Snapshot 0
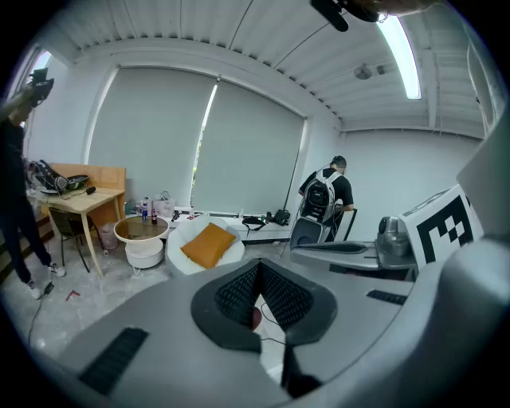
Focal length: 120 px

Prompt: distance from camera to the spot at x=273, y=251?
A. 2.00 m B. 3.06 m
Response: A.

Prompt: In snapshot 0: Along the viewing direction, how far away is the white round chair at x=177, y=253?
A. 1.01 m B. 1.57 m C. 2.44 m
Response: A.

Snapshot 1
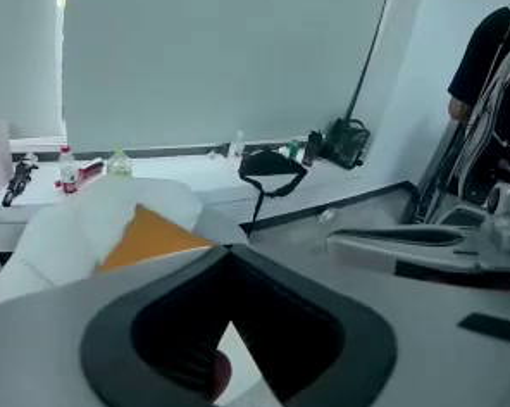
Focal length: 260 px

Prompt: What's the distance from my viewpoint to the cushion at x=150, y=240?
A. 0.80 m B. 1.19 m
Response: A.

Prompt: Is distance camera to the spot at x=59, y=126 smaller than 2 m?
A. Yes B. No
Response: A.

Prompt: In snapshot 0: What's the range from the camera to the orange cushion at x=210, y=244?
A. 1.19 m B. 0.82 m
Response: A.

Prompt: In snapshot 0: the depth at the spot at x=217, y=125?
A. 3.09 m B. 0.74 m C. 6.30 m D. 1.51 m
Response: D.

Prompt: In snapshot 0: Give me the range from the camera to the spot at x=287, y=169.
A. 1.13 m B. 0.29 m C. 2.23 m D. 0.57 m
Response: C.

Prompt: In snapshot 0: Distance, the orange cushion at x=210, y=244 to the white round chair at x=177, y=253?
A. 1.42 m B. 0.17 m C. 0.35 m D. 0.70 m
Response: C.

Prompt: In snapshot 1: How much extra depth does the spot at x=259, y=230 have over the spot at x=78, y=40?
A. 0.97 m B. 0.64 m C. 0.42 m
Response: A.

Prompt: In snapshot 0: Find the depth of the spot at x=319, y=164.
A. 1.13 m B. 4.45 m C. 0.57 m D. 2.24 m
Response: D.

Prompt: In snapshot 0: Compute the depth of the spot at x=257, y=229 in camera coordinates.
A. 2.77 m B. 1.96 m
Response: B.

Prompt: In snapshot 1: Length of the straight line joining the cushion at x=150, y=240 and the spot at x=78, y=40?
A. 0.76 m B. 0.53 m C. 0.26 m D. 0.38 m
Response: A.

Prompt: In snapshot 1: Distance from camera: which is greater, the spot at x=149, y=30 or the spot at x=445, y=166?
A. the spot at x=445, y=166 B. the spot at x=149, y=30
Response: A.

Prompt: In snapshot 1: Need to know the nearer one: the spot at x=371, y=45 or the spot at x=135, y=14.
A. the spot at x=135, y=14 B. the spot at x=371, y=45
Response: A.

